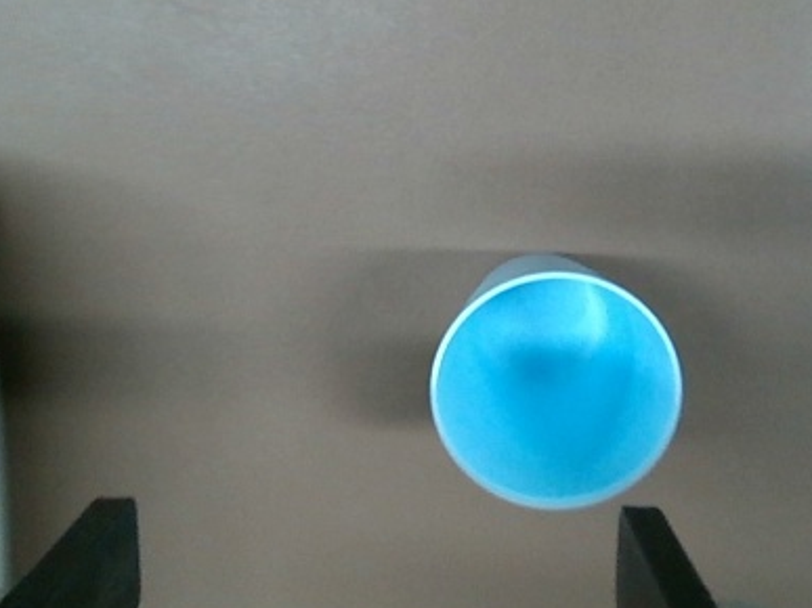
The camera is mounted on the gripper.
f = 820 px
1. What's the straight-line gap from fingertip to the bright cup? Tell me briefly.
Around 18.0 cm to the bright cup.
